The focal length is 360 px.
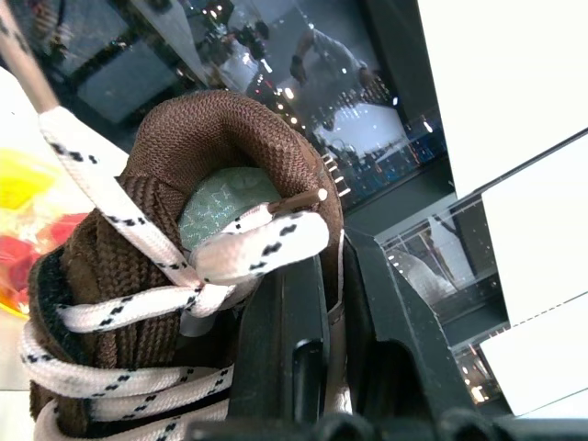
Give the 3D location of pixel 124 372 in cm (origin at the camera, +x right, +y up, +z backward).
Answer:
(-3.4, -3.0, -7.3)

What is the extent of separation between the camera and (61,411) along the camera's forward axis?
0.242 feet

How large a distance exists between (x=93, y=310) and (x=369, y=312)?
0.177 ft

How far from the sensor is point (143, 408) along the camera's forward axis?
0.07m

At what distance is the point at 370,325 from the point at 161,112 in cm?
6.8

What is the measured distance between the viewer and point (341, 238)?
0.08 m

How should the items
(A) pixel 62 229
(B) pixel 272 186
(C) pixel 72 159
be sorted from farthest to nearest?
(A) pixel 62 229, (B) pixel 272 186, (C) pixel 72 159

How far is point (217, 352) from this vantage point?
0.08 m

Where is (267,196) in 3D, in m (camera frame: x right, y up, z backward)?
(-0.006, 0.006, -0.087)

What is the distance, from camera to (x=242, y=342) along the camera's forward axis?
6.1 centimetres

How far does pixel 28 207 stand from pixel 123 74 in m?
0.67

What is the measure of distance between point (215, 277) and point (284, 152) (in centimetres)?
3.2

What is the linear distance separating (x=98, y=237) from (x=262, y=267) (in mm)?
37

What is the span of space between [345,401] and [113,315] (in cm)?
5.0

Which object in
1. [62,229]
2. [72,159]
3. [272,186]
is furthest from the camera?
[62,229]

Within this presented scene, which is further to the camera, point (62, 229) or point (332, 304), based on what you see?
point (62, 229)

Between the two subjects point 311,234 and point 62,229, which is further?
point 62,229

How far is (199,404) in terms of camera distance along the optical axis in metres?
0.08

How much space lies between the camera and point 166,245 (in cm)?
7.4

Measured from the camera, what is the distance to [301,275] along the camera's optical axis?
7.0 centimetres

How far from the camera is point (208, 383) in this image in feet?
0.25

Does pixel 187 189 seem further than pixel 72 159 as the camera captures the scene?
Yes

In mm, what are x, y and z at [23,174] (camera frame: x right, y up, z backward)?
(-239, 43, -319)
